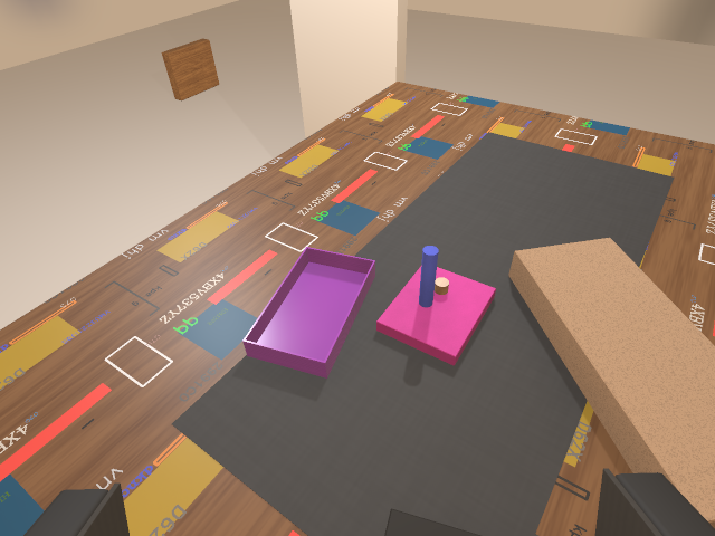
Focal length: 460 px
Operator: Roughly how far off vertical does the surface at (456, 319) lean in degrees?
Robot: 90
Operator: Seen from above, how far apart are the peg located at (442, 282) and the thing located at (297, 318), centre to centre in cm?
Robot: 11.4
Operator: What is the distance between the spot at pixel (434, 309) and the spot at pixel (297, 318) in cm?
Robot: 12.1
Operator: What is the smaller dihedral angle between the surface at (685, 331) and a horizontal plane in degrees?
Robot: 0
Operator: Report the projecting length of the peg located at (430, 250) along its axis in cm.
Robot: 6.0
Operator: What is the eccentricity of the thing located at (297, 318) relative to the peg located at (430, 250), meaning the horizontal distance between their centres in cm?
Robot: 9.8
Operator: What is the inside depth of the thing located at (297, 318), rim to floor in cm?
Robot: 1.8
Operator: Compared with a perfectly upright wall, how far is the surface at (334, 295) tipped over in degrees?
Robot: 90
